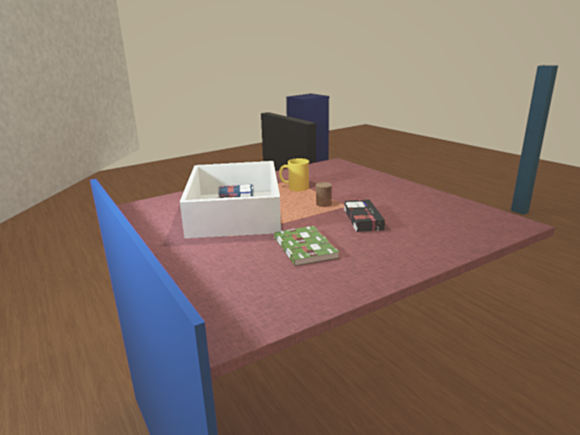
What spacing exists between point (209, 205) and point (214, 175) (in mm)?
388

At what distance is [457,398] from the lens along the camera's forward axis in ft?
6.446

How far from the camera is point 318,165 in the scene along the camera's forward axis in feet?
6.710

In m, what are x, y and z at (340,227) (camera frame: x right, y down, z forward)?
(0.158, 0.031, 1.391)

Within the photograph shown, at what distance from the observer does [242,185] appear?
1620 millimetres

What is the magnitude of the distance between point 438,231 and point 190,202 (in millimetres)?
751

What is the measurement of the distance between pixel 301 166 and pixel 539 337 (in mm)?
1620

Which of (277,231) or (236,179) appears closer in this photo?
(277,231)

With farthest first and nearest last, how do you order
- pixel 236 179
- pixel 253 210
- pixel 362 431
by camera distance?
pixel 362 431 > pixel 236 179 > pixel 253 210

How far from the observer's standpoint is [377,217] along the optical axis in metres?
1.370

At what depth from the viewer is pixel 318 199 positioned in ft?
5.086

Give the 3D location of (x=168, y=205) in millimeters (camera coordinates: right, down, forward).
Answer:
(-452, -44, 1603)

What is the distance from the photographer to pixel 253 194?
1.617 metres

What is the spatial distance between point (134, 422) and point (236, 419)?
0.441 m

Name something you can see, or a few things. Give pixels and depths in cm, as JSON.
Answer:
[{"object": "book", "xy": [305, 245], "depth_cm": 123.6}, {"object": "mug", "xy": [297, 174], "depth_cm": 168.7}, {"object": "cylinder", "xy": [324, 194], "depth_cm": 153.5}, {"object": "can", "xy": [236, 191], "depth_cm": 160.8}]

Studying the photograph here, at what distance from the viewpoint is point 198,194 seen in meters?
1.635

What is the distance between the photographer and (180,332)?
2.780 ft

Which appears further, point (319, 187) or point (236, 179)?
point (236, 179)
